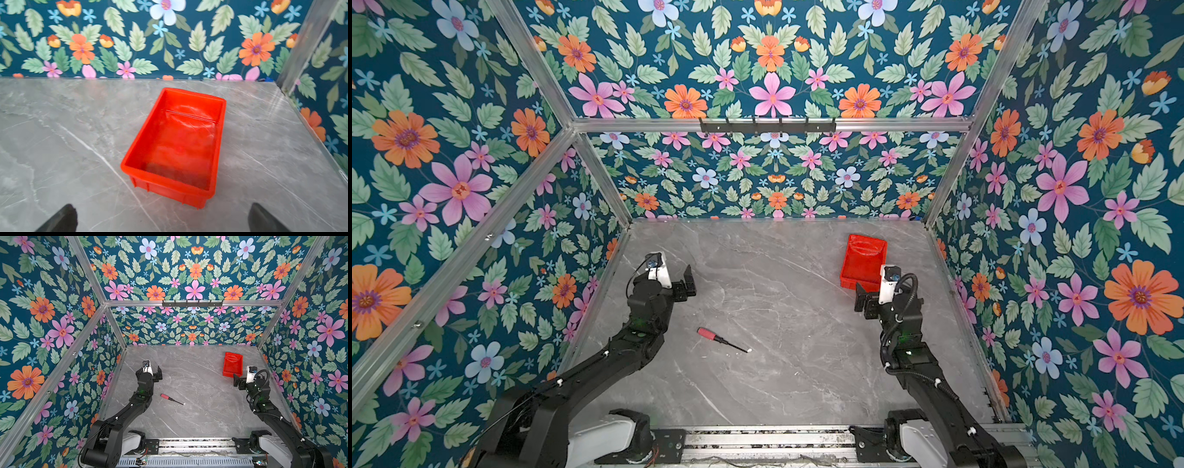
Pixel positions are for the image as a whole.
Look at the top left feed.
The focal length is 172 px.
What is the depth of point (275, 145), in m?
0.33
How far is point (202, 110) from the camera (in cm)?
36.7
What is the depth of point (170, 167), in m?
0.30
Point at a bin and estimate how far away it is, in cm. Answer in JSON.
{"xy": [174, 146], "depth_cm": 33.4}
